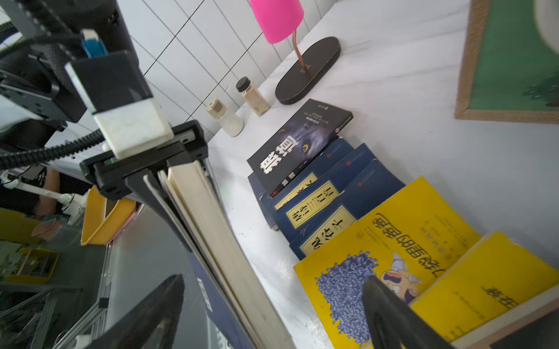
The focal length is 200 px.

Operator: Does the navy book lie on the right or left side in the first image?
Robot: right
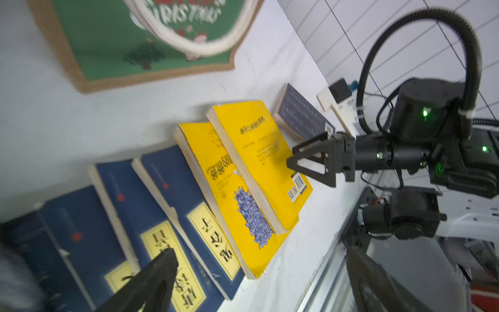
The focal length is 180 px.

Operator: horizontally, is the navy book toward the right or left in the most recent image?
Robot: left
